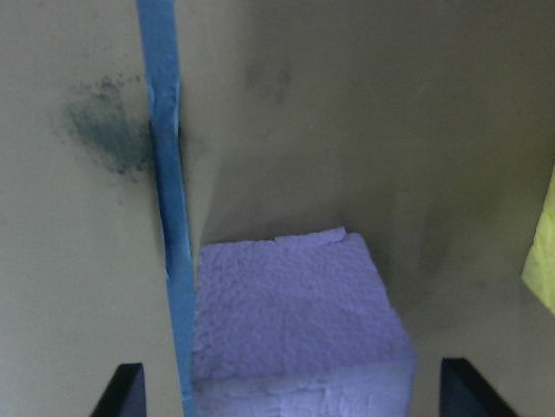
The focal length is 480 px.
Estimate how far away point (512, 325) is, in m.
0.198
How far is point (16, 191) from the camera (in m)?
0.159
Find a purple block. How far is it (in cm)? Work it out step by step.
Location: (305, 358)
Edge pixels: (195, 338), (407, 338)
Span in the image = 407 - 195 = 212 px
Real span ≈ 5.6 cm
Depth = focal length × real span / span in the image = 480 × 5.6 / 212 = 12.7 cm
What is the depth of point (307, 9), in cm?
13.8
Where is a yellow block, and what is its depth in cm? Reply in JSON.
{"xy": [554, 264], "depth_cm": 16.5}
